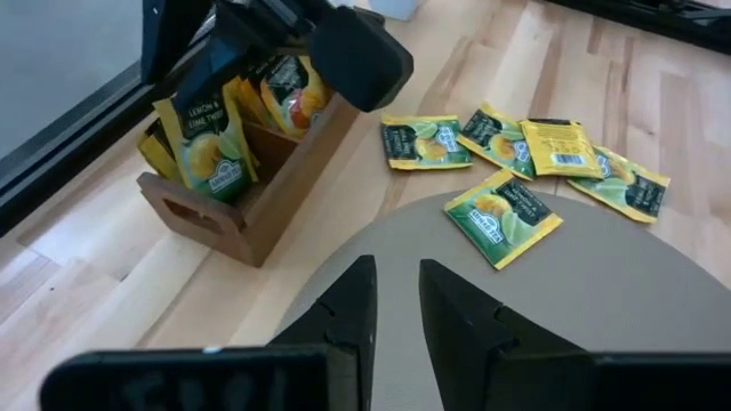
Operator: If the robot turned its wrist camera as little as possible so that the small brown wooden tray at 240,227 just slipped out of view, would it turn right or left?
Robot: right
Operator: If the yellow tea sachet at 498,211 were pushed farther away from the gripper in the camera view, which side of the gripper would it end up on, right or left?
Robot: right
Operator: Does the right half of the photo contain less or more of the yellow tea sachet at 498,211 than the left half?
Robot: more
Operator: If the left and right halves of the photo were swapped, would the part of the small brown wooden tray at 240,227 end up in the left half?
Robot: no
